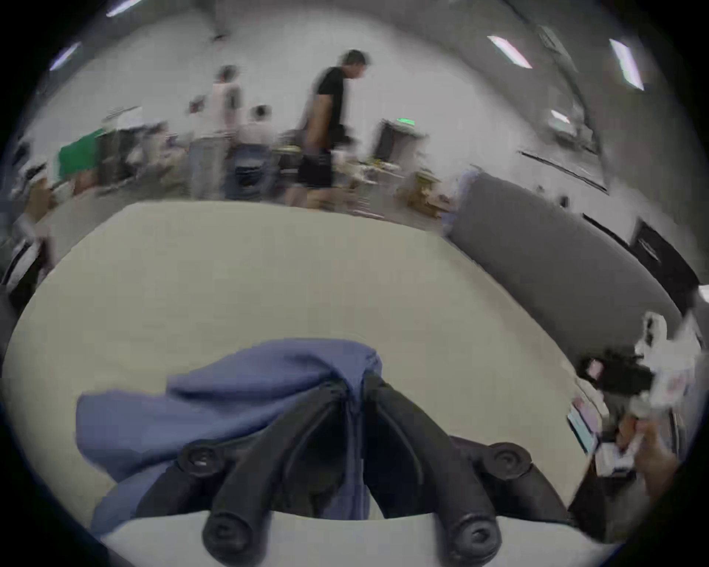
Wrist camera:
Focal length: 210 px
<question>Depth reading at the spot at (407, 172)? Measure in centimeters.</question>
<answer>582.8</answer>
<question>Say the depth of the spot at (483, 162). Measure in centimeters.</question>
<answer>605.2</answer>
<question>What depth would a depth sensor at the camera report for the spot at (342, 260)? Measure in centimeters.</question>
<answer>69.6</answer>
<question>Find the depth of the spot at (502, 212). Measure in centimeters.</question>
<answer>89.9</answer>
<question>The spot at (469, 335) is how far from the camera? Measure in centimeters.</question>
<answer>53.4</answer>
